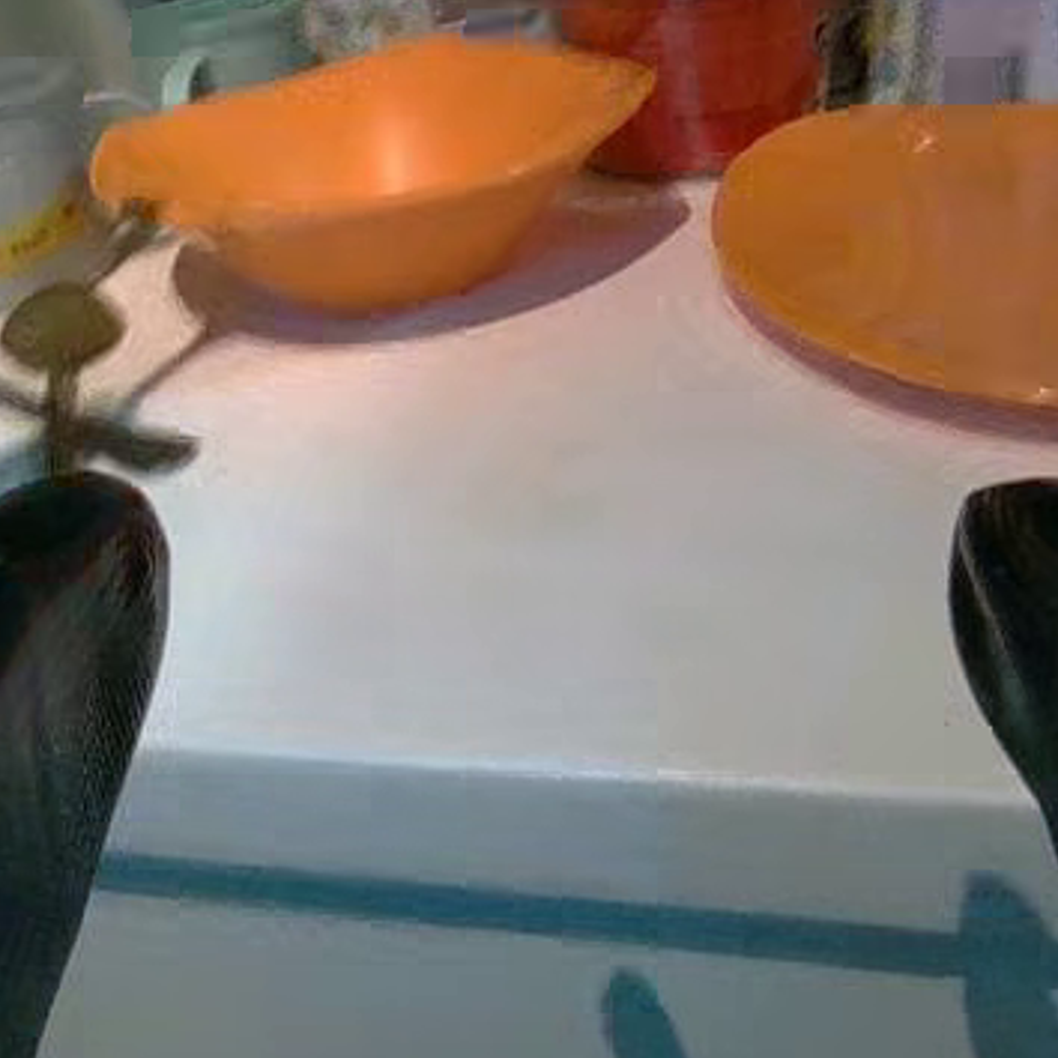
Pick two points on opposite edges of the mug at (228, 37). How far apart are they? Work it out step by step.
True span ≈ 7.0 cm
Edges: (137, 62), (301, 18)
Span in the image = √((301 − 137)² + (62 − 18)²) = 170 px
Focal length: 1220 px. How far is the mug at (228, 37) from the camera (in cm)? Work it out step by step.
Distance from the camera = focal length × true span / span in the image = 1220 × 7.0 / 170 = 50.2 cm
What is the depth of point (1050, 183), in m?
0.402
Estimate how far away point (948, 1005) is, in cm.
23.3
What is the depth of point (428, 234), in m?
0.354
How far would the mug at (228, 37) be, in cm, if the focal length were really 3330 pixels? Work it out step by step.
Distance from the camera = focal length × true span / span in the image = 3330 × 7.0 / 170 = 137.1 cm
